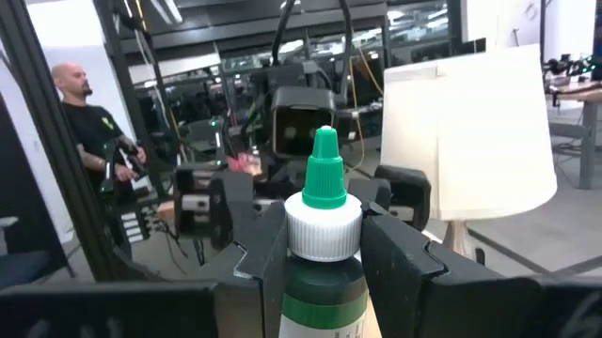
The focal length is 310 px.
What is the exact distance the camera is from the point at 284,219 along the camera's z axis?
92 mm

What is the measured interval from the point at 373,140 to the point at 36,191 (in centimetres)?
411.6

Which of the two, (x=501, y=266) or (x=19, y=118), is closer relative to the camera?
(x=501, y=266)

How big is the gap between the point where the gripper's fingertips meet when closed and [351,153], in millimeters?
4794

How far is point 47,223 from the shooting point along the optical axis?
7.949 ft

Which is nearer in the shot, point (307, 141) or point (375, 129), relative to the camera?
point (307, 141)

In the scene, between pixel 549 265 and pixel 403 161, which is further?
pixel 549 265

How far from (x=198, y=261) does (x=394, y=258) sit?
1.880 m

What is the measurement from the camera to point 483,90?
1.228ft

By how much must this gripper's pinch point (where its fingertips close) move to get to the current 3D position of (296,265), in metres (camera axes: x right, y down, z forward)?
(-0.011, 0.013, -0.011)

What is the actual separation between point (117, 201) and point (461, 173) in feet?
5.730

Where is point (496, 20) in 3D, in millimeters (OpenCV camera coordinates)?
(2786, -2071, 4254)

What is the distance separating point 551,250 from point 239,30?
410.7 centimetres

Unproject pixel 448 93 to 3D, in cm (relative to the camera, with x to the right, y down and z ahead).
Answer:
(18.7, -9.2, 38.1)

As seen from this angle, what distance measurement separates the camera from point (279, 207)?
0.101 metres

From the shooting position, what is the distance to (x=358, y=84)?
4.454 meters

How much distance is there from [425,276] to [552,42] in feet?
15.358

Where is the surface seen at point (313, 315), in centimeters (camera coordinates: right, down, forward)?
(0.5, 4.8, 9.7)

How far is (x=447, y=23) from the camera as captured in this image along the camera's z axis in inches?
174.30

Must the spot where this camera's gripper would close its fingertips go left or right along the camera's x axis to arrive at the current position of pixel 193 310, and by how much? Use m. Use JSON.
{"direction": "left", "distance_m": 0.023}

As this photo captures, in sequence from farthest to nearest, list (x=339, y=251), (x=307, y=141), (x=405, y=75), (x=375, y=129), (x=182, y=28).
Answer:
(x=375, y=129) > (x=182, y=28) > (x=405, y=75) > (x=307, y=141) > (x=339, y=251)

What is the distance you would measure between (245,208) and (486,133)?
1.128 ft

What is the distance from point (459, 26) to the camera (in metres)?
4.252

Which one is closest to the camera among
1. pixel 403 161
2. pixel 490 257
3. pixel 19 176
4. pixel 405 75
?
pixel 405 75

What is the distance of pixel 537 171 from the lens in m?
0.402

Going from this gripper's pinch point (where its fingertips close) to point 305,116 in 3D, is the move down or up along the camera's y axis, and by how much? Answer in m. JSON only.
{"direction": "up", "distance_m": 0.054}

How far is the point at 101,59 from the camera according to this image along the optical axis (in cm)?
347.0
